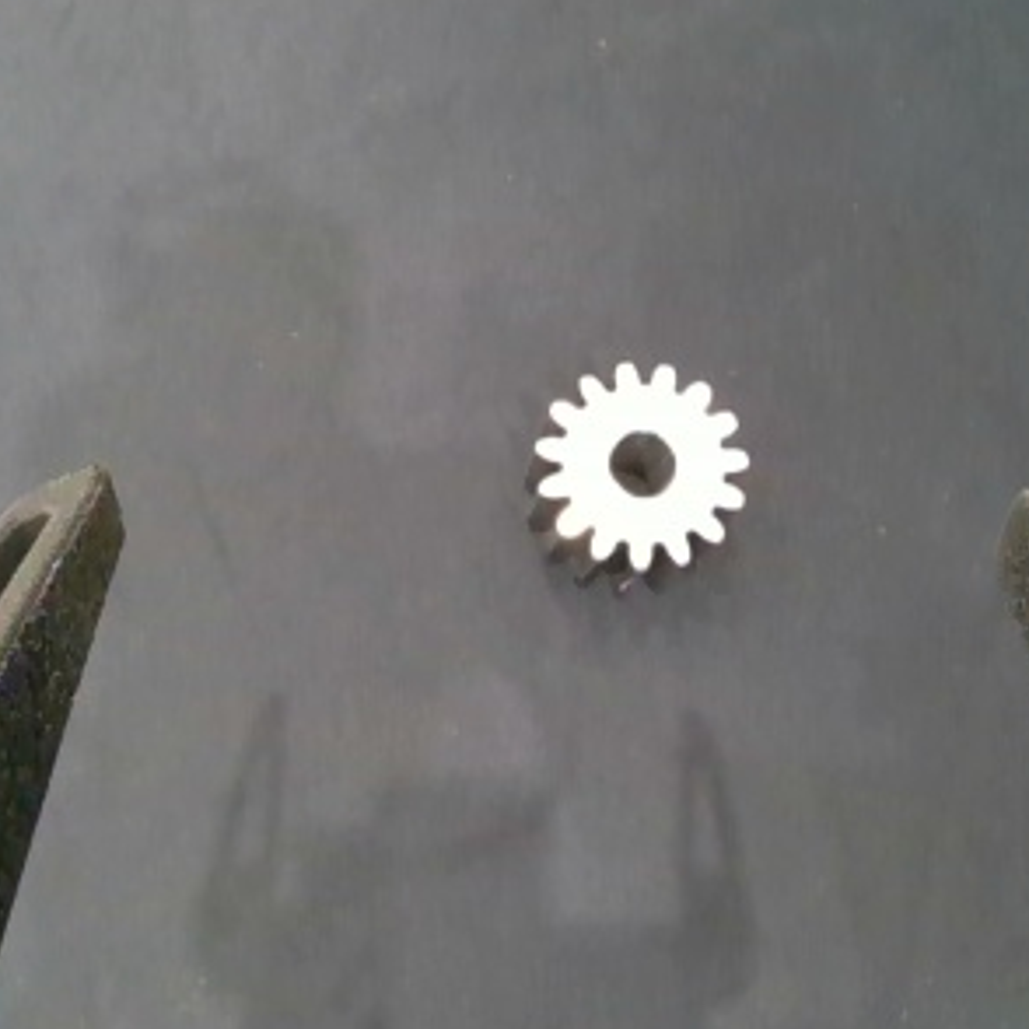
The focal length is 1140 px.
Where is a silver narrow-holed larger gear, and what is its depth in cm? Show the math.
Pixel: (631, 484)
Edges: (638, 372), (638, 579)
Span in pixels = 579 - 372 = 207 px
Real span ≈ 4.8 cm
Distance from the camera = focal length × real span / span in pixels = 1140 × 4.8 / 207 = 26.4 cm
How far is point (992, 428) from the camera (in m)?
0.30
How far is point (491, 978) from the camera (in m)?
0.27
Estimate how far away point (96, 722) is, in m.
0.28
